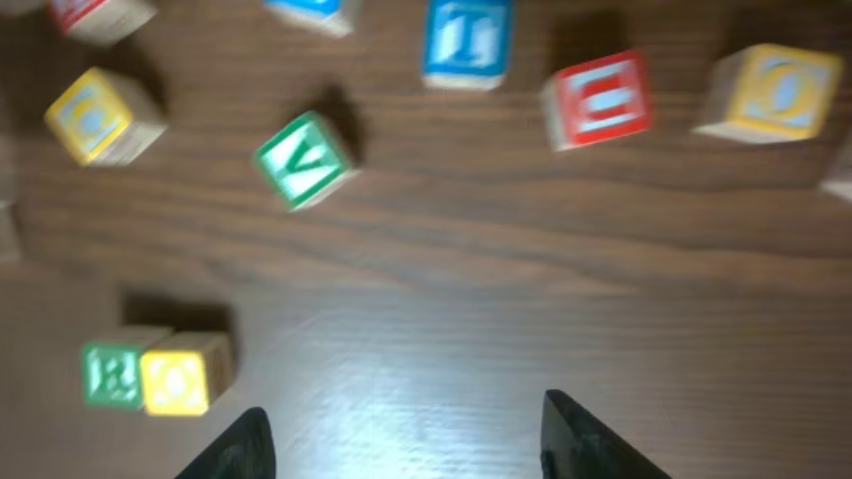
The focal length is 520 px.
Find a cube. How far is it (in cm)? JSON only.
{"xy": [594, 96], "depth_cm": 19.7}
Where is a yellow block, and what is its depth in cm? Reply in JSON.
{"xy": [88, 117], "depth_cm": 22.6}
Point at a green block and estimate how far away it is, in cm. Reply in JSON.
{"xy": [303, 161], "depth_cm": 21.6}
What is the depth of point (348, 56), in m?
0.24
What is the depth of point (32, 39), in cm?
25.6
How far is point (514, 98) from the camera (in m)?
0.23
